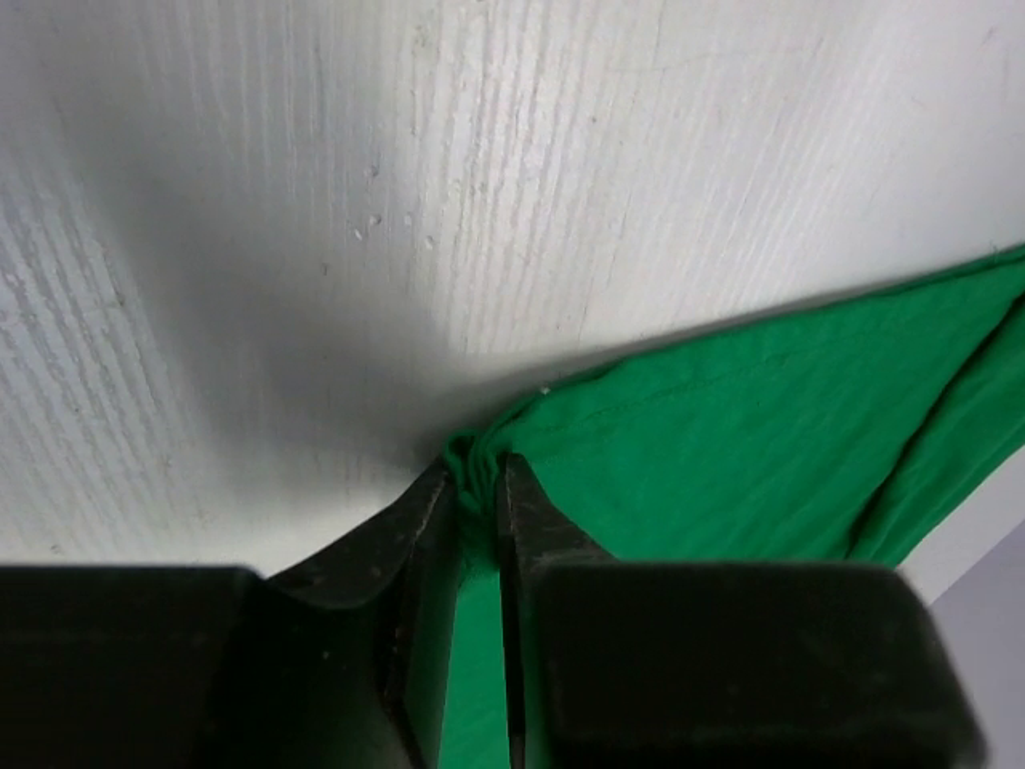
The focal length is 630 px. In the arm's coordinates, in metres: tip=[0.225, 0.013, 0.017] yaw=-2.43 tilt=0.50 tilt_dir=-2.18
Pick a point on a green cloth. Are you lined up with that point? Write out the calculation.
Green cloth: at (820, 433)
Spot straight below the gripper: (478, 461)
Offset right in the picture ≈ 0.129 m
Offset up in the picture ≈ -0.049 m (measured parallel to the ground, though from here the point appears above the landing spot)
Picture right, in the arm's axes = (cos(yaw), sin(yaw)) = (cos(-2.43), sin(-2.43)) = (-0.757, -0.653)
Picture up, in the arm's axes = (-sin(yaw), cos(yaw)) = (0.653, -0.757)
Move = offset right × picture right + offset up × picture up = 0.129 × (-0.757, -0.653) + (-0.049) × (0.653, -0.757) = (-0.130, -0.047) m
New position = tip + move = (0.225, 0.013) + (-0.130, -0.047) = (0.095, -0.034) m
Distance to move = √((-0.130)² + (-0.047)²) = 0.138 m
Lined up (within 0.02 m)? 0.138 ≥ 0.02, so no
